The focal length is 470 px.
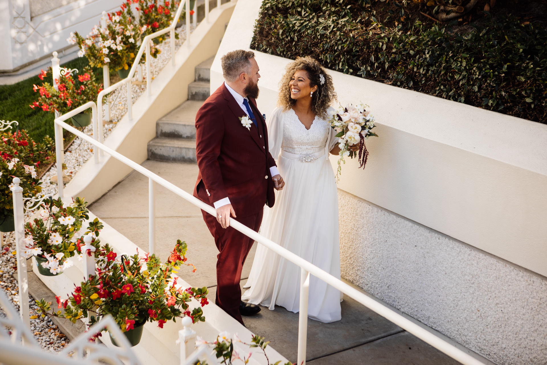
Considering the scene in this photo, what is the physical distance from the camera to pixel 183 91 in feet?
21.0

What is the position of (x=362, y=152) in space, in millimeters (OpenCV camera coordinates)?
(660, -221, 3475)

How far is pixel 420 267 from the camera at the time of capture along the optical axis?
127 inches

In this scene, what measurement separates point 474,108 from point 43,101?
456cm

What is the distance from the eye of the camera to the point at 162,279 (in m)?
2.60

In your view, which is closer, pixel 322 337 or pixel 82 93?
pixel 322 337

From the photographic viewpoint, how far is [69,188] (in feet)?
15.5

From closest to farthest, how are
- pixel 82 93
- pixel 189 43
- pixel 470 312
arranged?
pixel 470 312
pixel 82 93
pixel 189 43

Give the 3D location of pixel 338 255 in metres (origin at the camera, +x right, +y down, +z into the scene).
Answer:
(0.46, 0.52, 3.34)

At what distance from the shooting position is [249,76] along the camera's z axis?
9.14 feet

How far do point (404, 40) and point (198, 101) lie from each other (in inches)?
140

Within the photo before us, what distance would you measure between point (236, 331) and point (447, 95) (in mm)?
2177

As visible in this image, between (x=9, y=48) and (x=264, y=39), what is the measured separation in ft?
17.4

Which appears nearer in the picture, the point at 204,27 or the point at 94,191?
the point at 94,191

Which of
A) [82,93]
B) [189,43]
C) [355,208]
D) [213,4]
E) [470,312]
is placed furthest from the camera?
[213,4]

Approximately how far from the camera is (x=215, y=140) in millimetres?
2654

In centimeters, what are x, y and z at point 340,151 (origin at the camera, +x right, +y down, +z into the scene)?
(45, -21, 317)

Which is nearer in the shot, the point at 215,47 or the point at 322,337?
the point at 322,337

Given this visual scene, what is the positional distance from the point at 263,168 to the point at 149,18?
4837 millimetres

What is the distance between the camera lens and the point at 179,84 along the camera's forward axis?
247 inches

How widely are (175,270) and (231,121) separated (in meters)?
0.93

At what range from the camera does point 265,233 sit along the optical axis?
3.43m

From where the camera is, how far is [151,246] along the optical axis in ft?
9.89
